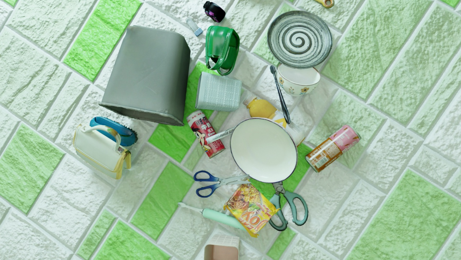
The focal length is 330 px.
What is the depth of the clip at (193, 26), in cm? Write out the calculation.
Edge pixels: (187, 18), (200, 34)
Physical span ≈ 5.9 cm
Apparent span = √((200 − 187)² + (34 − 18)²) = 21 px
Depth = focal length × physical span ÷ apparent span = 330 × 5.9 ÷ 21 = 92.7 cm
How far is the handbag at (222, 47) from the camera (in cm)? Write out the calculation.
Edge pixels: (222, 26), (222, 75)
Physical span ≈ 13.1 cm
Apparent span = 75 − 26 = 49 px
Depth = focal length × physical span ÷ apparent span = 330 × 13.1 ÷ 49 = 88.2 cm
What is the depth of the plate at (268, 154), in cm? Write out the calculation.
Edge pixels: (230, 150), (297, 150)
Physical span ≈ 17.8 cm
Apparent span = 297 − 230 = 67 px
Depth = focal length × physical span ÷ apparent span = 330 × 17.8 ÷ 67 = 87.7 cm
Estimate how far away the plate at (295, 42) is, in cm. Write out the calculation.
Edge pixels: (267, 39), (332, 39)
Physical span ≈ 17.7 cm
Apparent span = 332 − 267 = 65 px
Depth = focal length × physical span ÷ apparent span = 330 × 17.7 ÷ 65 = 89.9 cm
